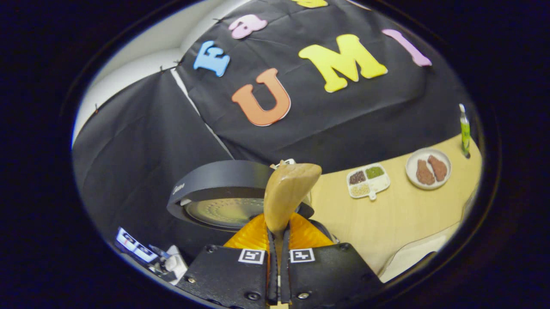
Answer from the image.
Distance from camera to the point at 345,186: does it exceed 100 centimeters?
No
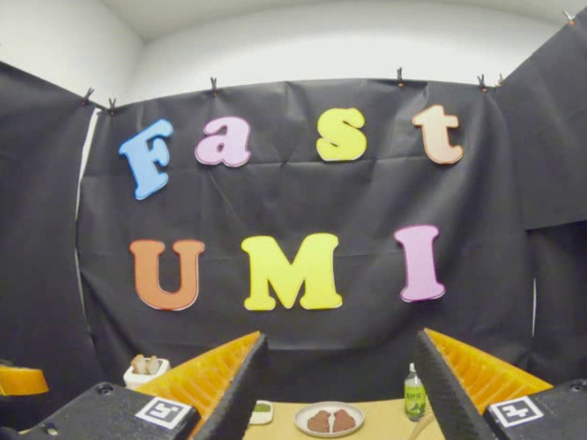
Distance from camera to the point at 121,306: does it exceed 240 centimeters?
No
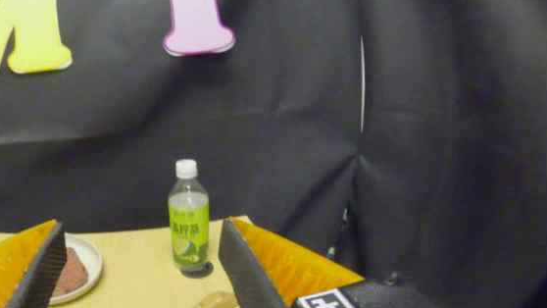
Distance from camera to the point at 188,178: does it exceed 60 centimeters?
No
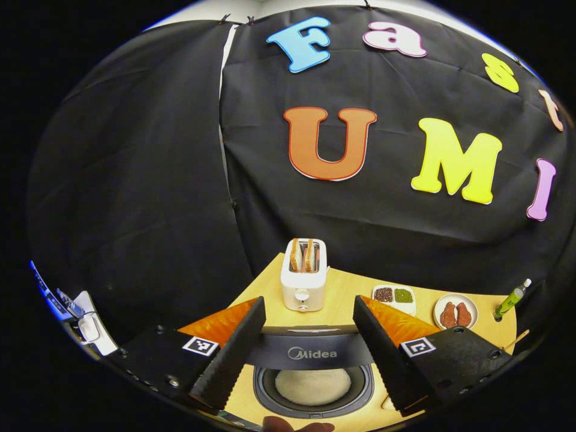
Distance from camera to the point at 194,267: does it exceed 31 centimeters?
Yes
